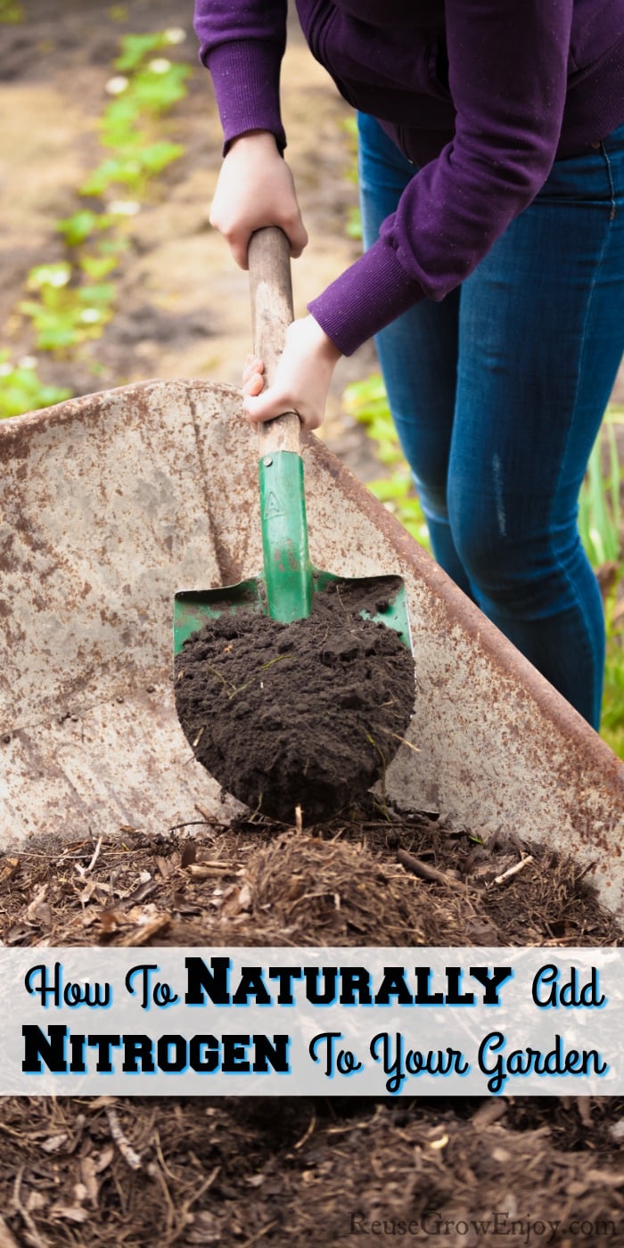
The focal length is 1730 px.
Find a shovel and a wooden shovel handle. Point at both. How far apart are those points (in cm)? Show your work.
Shovel: pixel (283, 489), depth: about 158.5 cm
Wooden shovel handle: pixel (271, 326), depth: about 163.4 cm
Gap in the image plane: about 15.8 cm
Depth gap = 163.4 - 158.5 = 4.9 cm
Straight-line distance = sqrt(gap in the image plane^2 + depth gap^2) = sqrt(15.8^2 + 4.9^2) = 16.5 cm
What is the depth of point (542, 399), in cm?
160.9
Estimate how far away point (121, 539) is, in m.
1.808
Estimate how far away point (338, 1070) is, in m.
1.334
